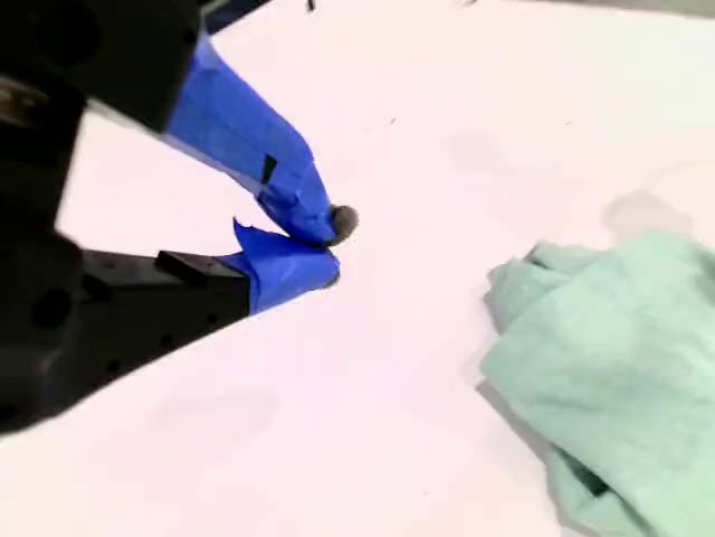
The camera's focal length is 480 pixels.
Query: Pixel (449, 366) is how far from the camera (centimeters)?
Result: roughly 25.0 centimeters
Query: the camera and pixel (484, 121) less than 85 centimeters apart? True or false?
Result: true
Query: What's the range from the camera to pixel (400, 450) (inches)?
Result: roughly 9.2 inches
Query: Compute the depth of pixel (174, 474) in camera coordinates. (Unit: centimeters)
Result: roughly 27.3 centimeters
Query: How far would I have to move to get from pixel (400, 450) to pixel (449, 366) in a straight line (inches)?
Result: roughly 2.0 inches
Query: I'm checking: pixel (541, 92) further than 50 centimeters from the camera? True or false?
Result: false
